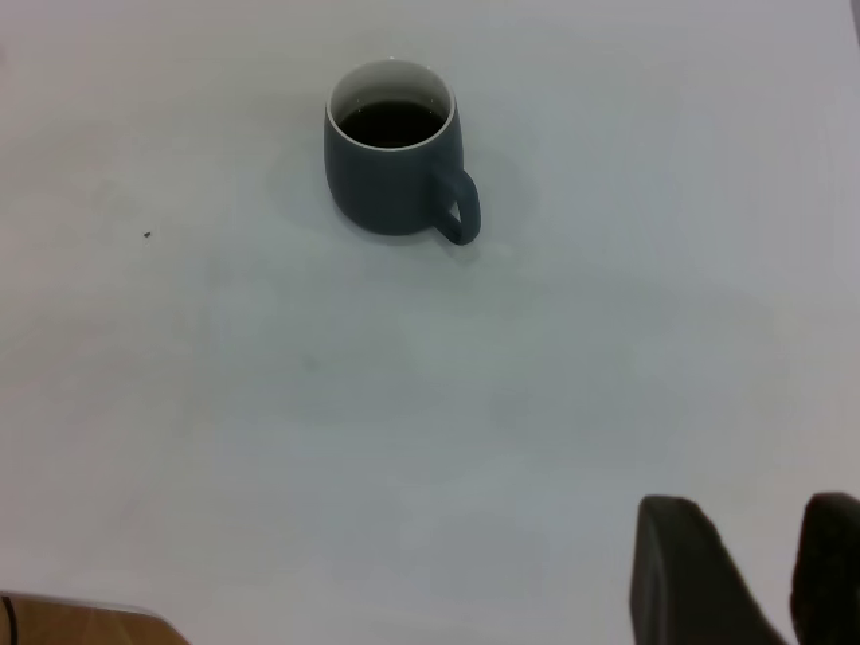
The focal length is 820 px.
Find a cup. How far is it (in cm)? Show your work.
Location: (395, 174)
Opposite edges: (372, 62), (413, 233)
Size in pixels = √((413 - 372)² + (233 - 62)²) = 176 px
Actual size ≈ 11.5 cm
Distance from the camera = focal length · actual size / size in pixels = 820 · 11.5 / 176 = 53.6 cm
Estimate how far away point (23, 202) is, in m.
0.58
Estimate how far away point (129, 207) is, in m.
0.58
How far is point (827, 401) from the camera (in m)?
0.52
